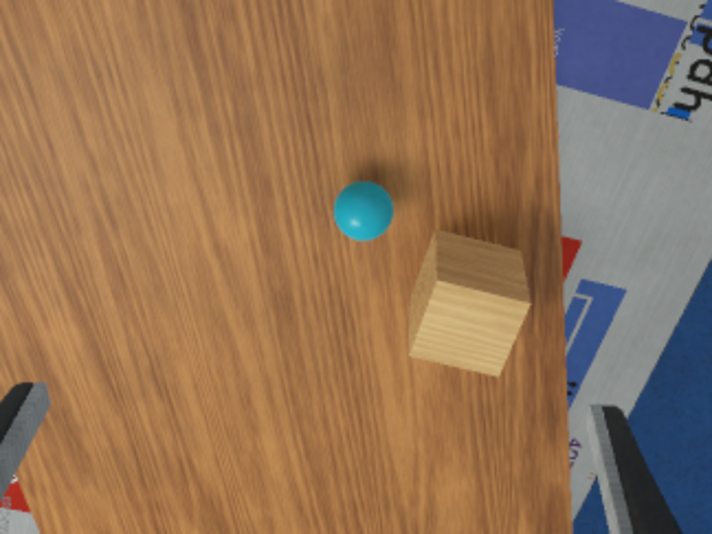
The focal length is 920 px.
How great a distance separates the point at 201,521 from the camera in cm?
56.4

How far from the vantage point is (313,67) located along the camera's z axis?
402mm

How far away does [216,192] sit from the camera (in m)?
0.440

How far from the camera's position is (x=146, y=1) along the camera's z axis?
39.0 centimetres

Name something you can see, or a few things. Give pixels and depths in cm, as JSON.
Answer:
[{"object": "cube", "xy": [466, 304], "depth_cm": 41.4}, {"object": "ball", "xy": [363, 209], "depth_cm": 41.1}]
